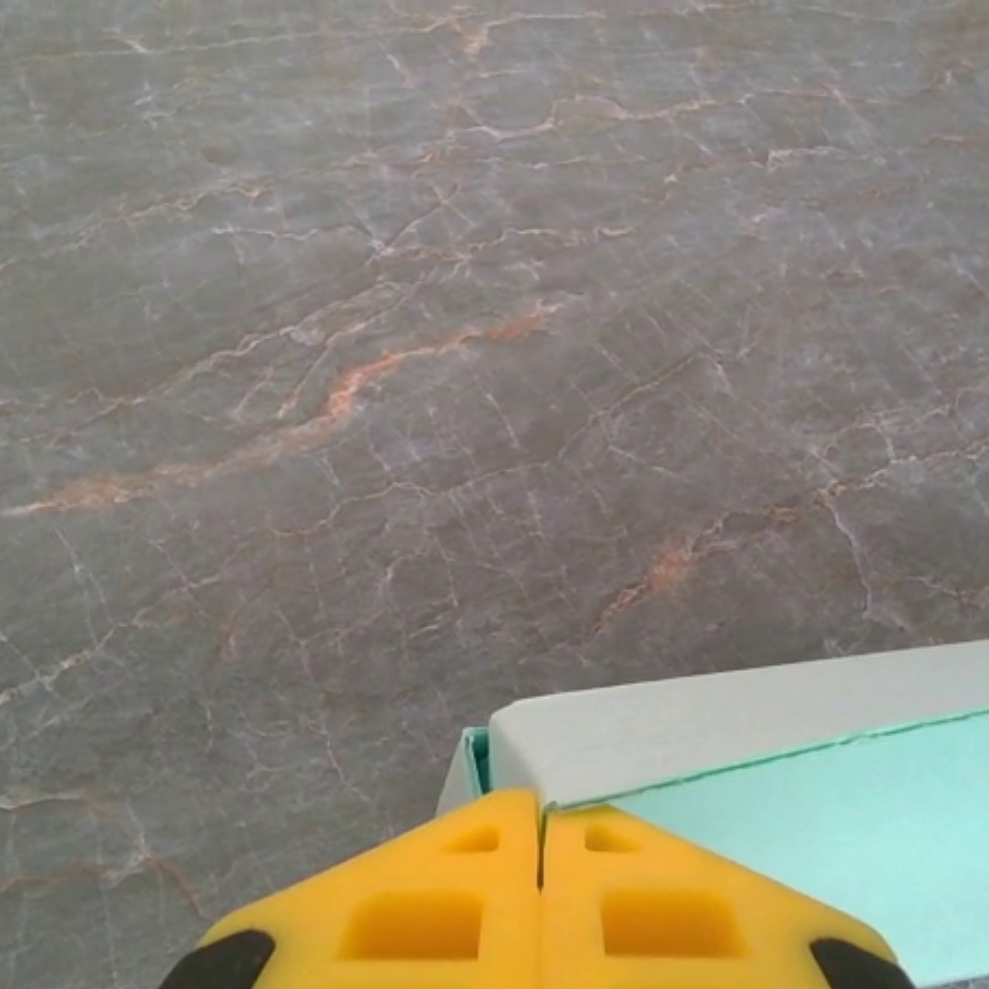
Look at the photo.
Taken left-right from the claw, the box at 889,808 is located 4.8 centimetres right.
